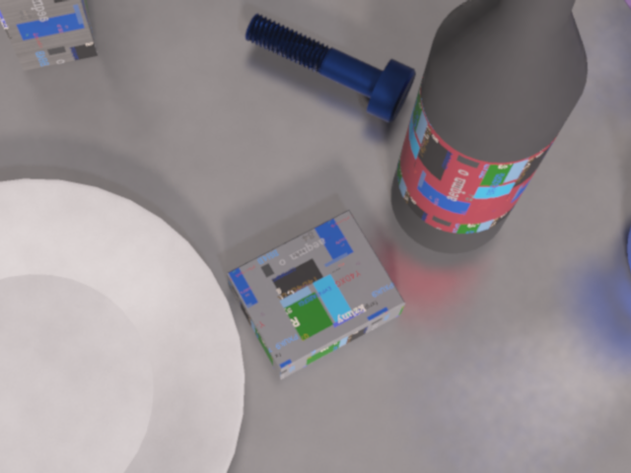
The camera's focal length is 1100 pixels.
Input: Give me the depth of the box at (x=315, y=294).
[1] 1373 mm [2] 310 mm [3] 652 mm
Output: [3]
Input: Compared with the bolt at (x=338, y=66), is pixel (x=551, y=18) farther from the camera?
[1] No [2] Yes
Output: [1]
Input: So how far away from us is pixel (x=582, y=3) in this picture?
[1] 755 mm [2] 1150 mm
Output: [1]
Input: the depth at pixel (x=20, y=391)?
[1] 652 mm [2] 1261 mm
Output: [1]
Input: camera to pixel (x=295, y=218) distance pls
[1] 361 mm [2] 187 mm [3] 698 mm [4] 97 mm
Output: [3]
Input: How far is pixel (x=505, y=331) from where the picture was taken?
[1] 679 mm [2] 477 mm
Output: [1]
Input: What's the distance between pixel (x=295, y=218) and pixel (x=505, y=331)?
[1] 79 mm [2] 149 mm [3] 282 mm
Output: [2]
